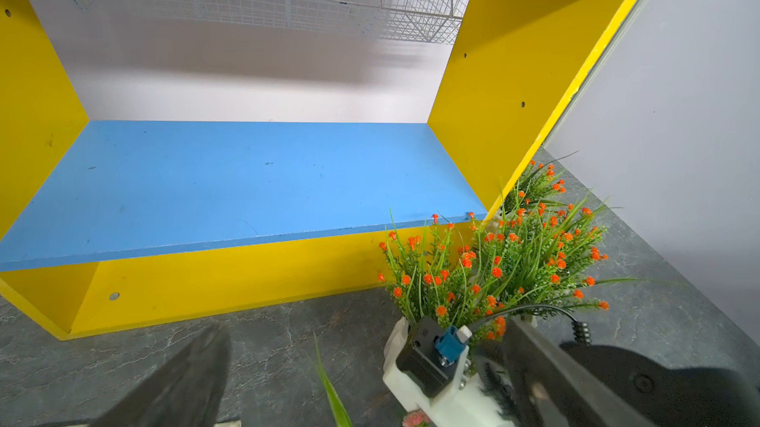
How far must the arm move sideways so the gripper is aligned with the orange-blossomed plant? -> 176 millimeters to the right
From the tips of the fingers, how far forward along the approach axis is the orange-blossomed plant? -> 176 millimeters
